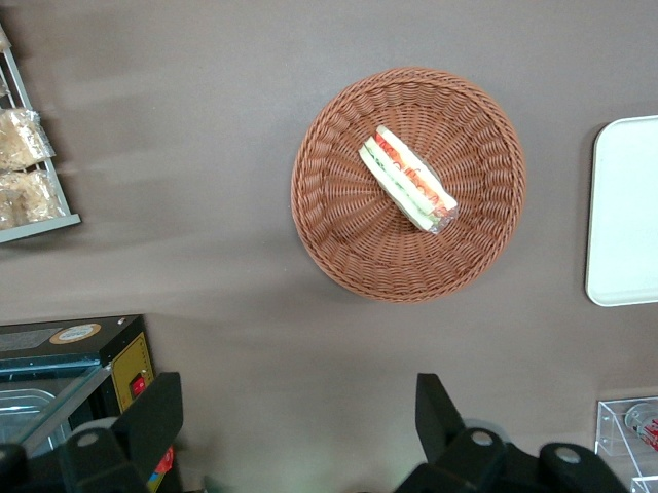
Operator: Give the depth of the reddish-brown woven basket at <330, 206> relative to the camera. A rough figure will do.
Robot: approx. 22 in
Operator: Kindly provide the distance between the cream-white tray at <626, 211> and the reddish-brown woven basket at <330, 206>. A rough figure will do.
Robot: approx. 16 in
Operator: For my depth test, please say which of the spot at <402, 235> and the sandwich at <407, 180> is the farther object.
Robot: the spot at <402, 235>
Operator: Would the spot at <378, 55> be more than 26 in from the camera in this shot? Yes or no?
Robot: no
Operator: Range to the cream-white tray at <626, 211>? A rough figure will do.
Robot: approx. 22 in
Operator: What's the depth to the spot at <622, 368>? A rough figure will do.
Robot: approx. 24 in
